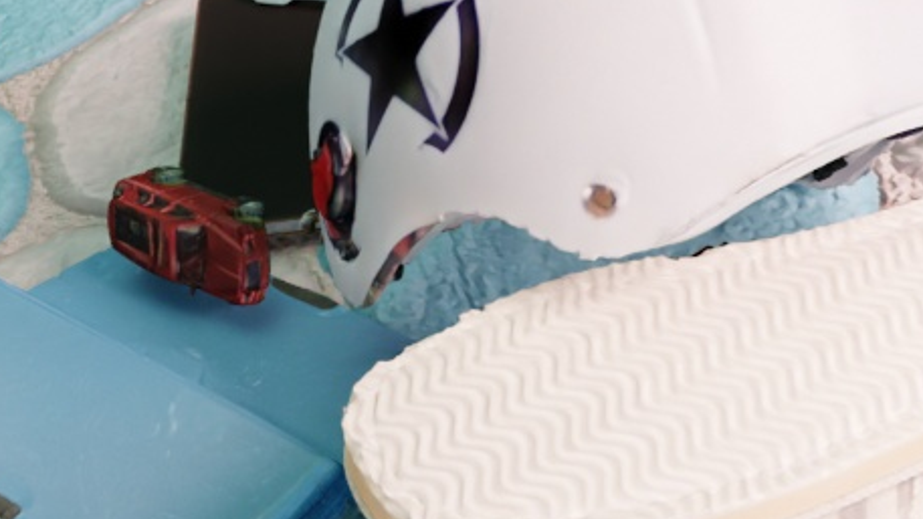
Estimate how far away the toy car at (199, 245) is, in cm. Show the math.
Endpoints: (113, 194), (271, 278)
Actual size: about 7.3 cm
Size in the image = sqrt((271 - 113)^2 + (278 - 194)^2) = 179 px
Focal length: about 1850 px
Depth = focal length * actual size / size in the image = 1850 * 7.3 / 179 = 75.4 cm
